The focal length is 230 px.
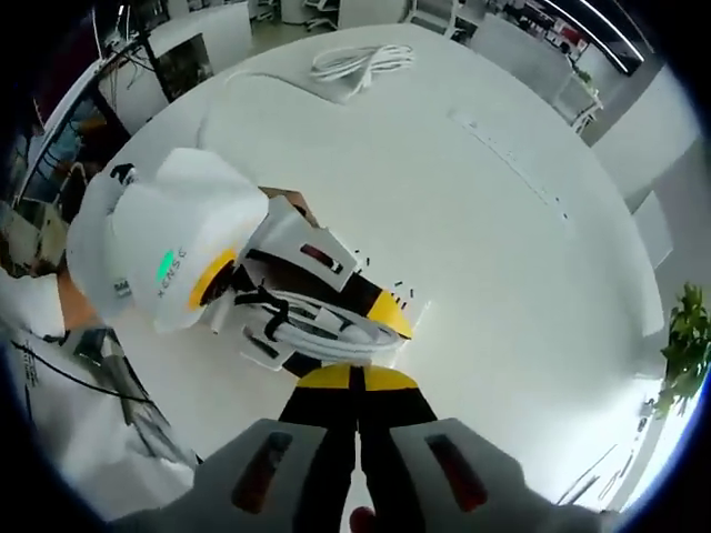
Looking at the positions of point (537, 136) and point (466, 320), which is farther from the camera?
point (537, 136)

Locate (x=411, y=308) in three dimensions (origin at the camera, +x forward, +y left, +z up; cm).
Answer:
(21.6, -5.1, -4.2)

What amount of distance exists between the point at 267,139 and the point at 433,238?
24.1 cm

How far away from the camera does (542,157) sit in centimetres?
33.4

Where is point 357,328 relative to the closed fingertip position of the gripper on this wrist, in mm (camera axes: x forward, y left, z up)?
(9, 11, 17)

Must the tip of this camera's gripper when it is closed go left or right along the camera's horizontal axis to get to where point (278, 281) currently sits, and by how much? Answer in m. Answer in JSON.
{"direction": "left", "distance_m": 0.059}

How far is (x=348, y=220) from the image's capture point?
0.770 ft

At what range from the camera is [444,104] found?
12.89 inches

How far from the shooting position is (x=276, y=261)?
0.132 metres

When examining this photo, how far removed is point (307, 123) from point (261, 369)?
29.9 centimetres

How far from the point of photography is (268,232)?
0.432 ft

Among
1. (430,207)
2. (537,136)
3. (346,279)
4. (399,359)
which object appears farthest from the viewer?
(537,136)

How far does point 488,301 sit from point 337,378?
0.201 meters

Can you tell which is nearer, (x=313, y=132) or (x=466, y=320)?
(x=466, y=320)

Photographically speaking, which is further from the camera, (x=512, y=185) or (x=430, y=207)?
(x=512, y=185)

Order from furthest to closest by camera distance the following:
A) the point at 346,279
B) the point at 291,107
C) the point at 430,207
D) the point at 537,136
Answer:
the point at 537,136, the point at 291,107, the point at 430,207, the point at 346,279

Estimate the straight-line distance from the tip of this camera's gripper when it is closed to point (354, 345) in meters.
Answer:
0.015

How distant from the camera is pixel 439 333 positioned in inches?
8.31

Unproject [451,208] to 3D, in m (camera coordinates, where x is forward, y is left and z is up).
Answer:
(0.256, -0.110, 0.065)

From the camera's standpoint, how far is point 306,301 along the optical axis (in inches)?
5.26

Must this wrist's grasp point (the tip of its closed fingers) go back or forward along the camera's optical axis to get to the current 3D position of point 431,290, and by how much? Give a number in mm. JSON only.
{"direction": "forward", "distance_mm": 96}

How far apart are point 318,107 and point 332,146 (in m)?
0.092

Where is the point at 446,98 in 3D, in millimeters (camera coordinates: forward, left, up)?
(337, -166, 309)

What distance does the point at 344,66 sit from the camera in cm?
27.7

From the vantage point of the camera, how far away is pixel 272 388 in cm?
17.9

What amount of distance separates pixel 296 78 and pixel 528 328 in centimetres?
52.3

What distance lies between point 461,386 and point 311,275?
18.7cm
